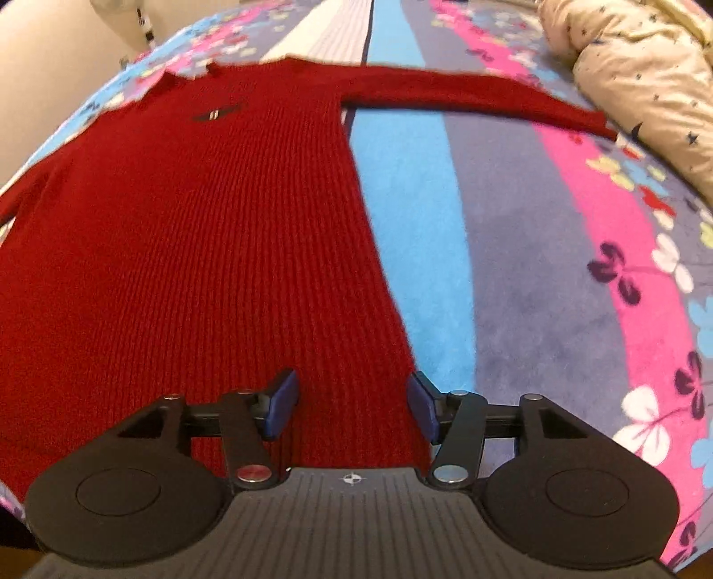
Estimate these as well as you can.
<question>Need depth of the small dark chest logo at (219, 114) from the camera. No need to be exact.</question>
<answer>35 centimeters</answer>
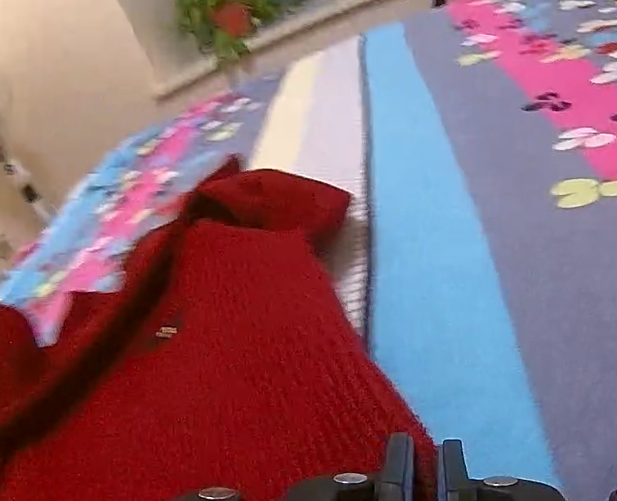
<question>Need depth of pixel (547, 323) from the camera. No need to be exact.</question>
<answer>38 centimeters</answer>
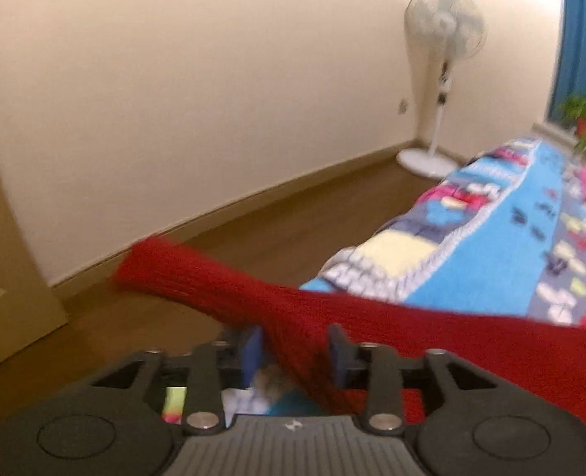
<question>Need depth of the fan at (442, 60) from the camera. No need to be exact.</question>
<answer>138 centimeters</answer>
